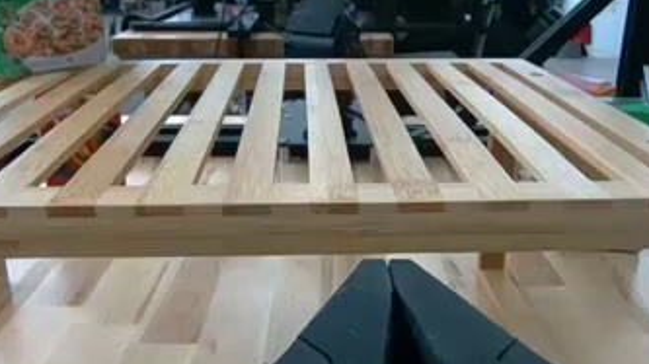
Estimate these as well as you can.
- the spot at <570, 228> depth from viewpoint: 21.4 centimeters.
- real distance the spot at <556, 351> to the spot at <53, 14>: 37.5 centimeters.
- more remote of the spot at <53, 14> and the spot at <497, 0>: The spot at <497, 0>.
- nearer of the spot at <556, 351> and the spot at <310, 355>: The spot at <310, 355>.
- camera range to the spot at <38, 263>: 52.4 centimeters.
